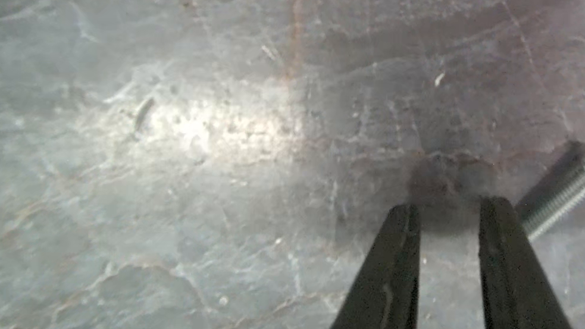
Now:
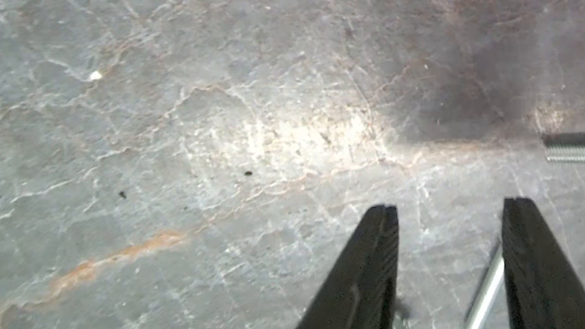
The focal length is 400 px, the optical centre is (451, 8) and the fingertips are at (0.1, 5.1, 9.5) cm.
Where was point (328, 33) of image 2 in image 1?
[315, 217]
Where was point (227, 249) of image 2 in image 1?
out of view
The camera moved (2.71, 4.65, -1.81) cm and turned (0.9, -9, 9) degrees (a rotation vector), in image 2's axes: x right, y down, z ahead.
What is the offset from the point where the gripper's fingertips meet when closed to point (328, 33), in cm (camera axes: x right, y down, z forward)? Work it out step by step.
Match in image 1: (315, 217)
Lens distortion: small
Without the rotation = (315, 217) rotated by (-0.9, 9, -9) degrees = (414, 231)
Shift in y = 231 − 33 = 198 px
Pixels from centre = 231 − 8 = 223 px
Depth = (focal length × move down − pixels from centre × move ahead) ÷ shift = (400 × 4.65 − 223 × (-1.81)) ÷ 198 = (1860 − (-403.63)) ÷ 198 = 2263.63 ÷ 198 = 11.4 cm
Right of the camera = (x − centre x) × depth ÷ focal length = (328 − 451) × 11.4 ÷ 400 = -3.5 cm
Down from the camera = (y − centre y) × depth ÷ focal length = (33 − 8) × 11.4 ÷ 400 = 0.7 cm
Offset = (right, down, depth) − fingertips = (-3.5, 0.7, 11.4) − (0.1, 5.1, 9.5) = (-3.6, -4.4, 1.9) cm
Between the fingers? no
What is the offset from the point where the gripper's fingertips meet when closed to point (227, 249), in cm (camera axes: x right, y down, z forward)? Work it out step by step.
Match in image 1: out of view, so can't triangulate
Depth ≈ 13.5 cm
Right of the camera ≈ -7.6 cm
Down from the camera ≈ 7.6 cm
Offset = (right, down, depth) − fingertips = (-7.6, 7.6, 13.5) − (0.1, 5.1, 9.5) = (-7.7, 2.5, 4.0) cm
Between the fingers? no
